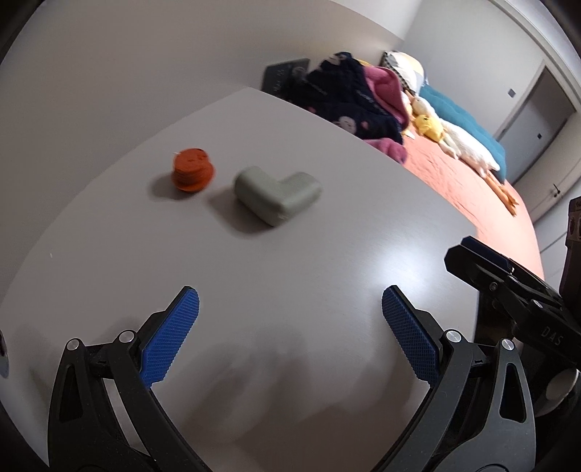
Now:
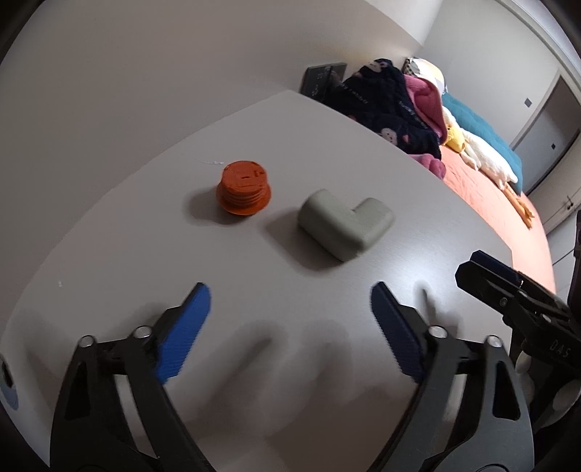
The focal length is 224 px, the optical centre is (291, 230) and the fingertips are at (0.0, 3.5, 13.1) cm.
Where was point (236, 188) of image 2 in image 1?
[183, 169]
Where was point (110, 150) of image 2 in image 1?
[91, 147]
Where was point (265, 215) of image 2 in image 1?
[210, 191]
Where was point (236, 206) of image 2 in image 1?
[185, 184]
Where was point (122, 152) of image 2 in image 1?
[101, 148]
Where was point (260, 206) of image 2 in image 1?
[205, 183]
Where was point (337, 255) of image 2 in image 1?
[267, 221]
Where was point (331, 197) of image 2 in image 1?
[260, 172]
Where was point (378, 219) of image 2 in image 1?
[301, 188]
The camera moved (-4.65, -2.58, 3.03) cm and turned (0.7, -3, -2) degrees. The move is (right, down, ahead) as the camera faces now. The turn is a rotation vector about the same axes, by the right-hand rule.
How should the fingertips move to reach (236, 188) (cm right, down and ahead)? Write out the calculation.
In image 1: (183, 169)
Lens distortion: too large to triangulate
Estimated depth ≈ 15.3 cm
Right of the camera ≈ -3.9 cm
Down from the camera ≈ -3.0 cm
Offset = (right, down, depth) - fingertips = (-3.9, -3.0, 15.3) - (0.0, 3.5, 13.1) = (-3.9, -6.5, 2.2) cm
Between the fingers? no
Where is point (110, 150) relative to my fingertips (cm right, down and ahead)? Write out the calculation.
In image 1: (91, 147)
Lens distortion: too large to triangulate
Estimated depth ≈ 13.8 cm
Right of the camera ≈ -15.9 cm
Down from the camera ≈ -7.0 cm
Offset = (right, down, depth) - fingertips = (-15.9, -7.0, 13.8) - (0.0, 3.5, 13.1) = (-15.9, -10.5, 0.7) cm
Between the fingers? no
